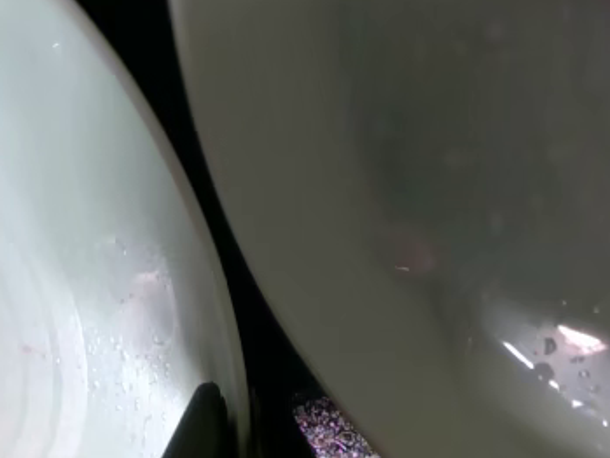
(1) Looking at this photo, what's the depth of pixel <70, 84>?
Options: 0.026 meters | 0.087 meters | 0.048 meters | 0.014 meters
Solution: 0.087 meters
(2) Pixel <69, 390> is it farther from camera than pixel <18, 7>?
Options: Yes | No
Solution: Yes
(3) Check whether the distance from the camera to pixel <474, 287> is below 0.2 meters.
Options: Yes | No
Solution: Yes
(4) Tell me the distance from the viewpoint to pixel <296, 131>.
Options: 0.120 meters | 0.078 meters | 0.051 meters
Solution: 0.078 meters
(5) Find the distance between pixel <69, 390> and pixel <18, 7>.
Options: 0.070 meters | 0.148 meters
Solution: 0.070 meters
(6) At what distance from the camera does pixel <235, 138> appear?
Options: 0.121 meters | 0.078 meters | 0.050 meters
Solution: 0.078 meters
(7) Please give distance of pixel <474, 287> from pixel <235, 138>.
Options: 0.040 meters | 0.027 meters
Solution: 0.040 meters
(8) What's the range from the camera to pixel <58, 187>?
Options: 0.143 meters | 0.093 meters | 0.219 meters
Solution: 0.093 meters
